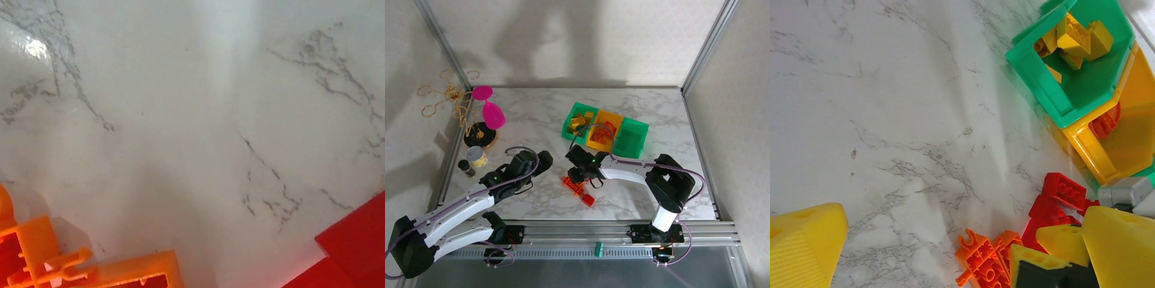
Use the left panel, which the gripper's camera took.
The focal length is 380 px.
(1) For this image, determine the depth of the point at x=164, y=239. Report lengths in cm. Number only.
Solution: 11.9
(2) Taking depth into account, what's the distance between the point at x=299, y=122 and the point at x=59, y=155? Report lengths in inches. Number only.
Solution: 3.0
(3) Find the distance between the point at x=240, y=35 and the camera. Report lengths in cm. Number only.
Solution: 11.8
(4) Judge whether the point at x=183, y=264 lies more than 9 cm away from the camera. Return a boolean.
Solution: true
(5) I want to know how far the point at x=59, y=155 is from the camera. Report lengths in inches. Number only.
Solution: 4.7
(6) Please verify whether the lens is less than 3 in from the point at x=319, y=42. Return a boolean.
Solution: false
